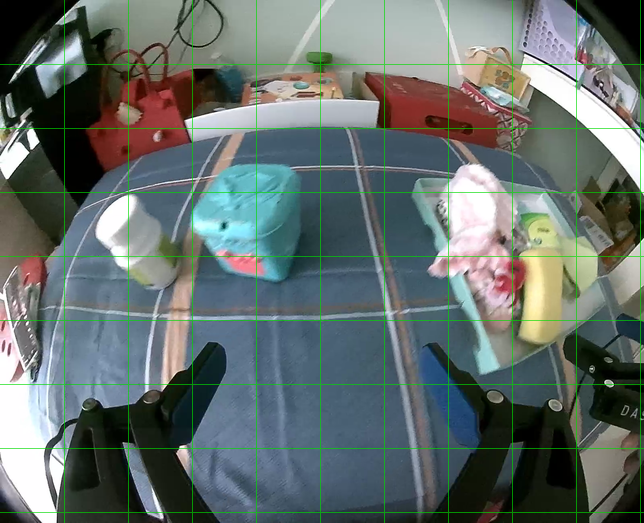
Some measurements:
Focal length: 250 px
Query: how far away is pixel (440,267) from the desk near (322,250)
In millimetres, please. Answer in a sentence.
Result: From the desk near (322,250) to pixel (440,267) it is 119 mm.
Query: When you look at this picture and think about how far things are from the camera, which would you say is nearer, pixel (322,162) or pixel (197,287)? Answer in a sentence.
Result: Between pixel (197,287) and pixel (322,162), the nearer to the camera turns out to be pixel (197,287).
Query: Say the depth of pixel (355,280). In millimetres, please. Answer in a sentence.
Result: Pixel (355,280) sits 235 mm from the camera.
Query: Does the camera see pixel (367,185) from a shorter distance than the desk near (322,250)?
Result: no
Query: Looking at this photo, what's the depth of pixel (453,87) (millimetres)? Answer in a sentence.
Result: Seen from the camera, pixel (453,87) lies at a depth of 559 mm.
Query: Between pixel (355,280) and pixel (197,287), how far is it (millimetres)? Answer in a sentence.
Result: The segment joining pixel (197,287) and pixel (355,280) has a length of 161 mm.
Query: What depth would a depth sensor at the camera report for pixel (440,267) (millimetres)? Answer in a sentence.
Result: The depth of pixel (440,267) is 203 mm.
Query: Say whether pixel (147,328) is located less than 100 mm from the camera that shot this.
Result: no
